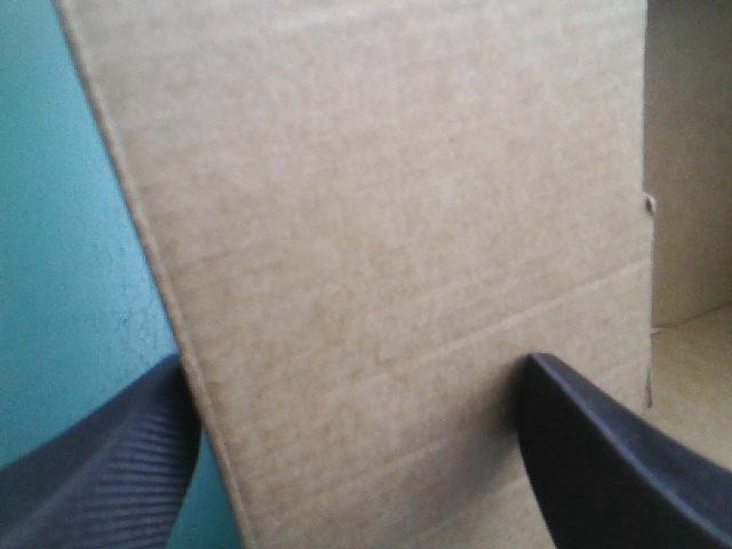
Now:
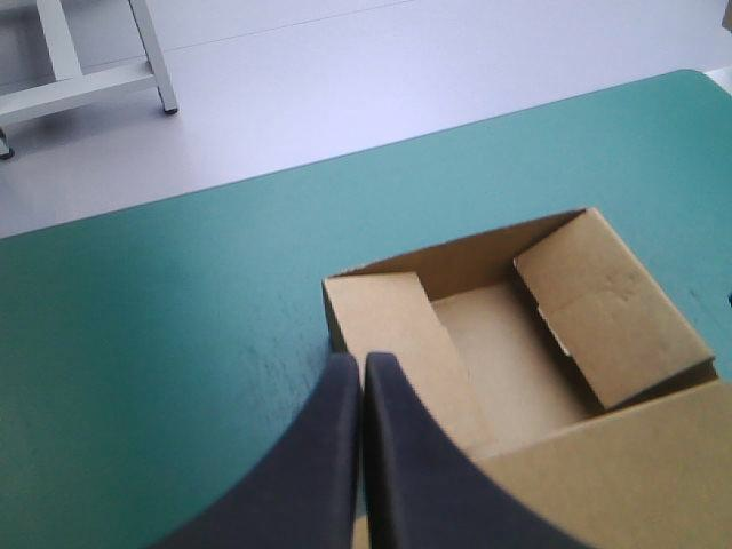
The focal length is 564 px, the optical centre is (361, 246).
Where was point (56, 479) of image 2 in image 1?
out of view
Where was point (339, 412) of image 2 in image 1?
on the gripper
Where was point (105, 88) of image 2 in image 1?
out of view
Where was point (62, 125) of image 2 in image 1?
out of view
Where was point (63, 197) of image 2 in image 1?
out of view
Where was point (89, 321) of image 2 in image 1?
out of view
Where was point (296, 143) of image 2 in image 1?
out of view
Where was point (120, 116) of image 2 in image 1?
out of view
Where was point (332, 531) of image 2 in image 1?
on the gripper
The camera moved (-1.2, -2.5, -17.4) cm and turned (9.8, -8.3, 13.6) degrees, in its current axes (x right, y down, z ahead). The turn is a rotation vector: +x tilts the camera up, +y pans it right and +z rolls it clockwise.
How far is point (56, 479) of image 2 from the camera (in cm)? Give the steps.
In image 1: out of view, so can't triangulate
Depth by eye ≈ 51.1 cm
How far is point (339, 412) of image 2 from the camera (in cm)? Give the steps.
In image 1: it moves with the camera, so can't triangulate
Depth by eye ≈ 9.1 cm
